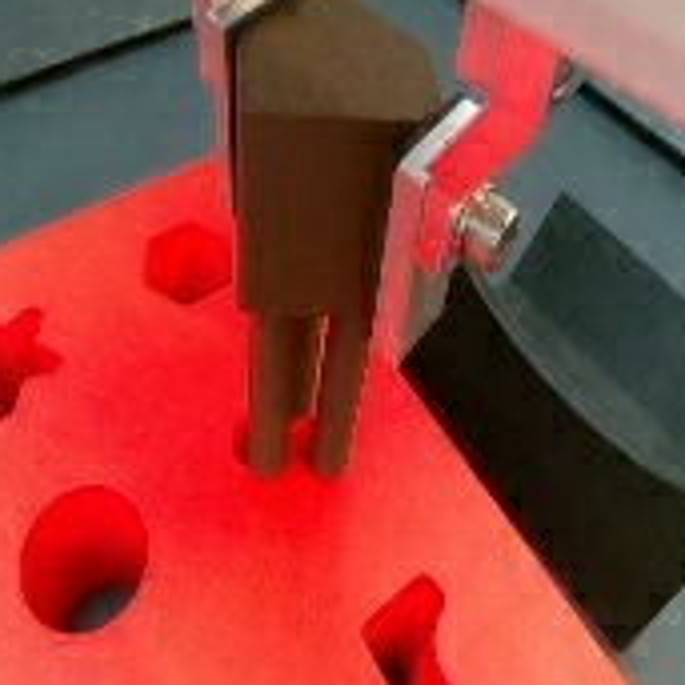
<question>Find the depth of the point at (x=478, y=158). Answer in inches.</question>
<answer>4.1 inches.</answer>
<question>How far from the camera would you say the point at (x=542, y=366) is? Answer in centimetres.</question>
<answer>22.1 centimetres.</answer>
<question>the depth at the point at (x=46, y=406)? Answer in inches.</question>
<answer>7.5 inches.</answer>
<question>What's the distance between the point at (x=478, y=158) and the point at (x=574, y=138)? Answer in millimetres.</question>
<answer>332 millimetres.</answer>
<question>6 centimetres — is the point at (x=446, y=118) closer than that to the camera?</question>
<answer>Nope.</answer>
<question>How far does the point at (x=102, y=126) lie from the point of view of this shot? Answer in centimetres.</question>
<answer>35.0 centimetres.</answer>
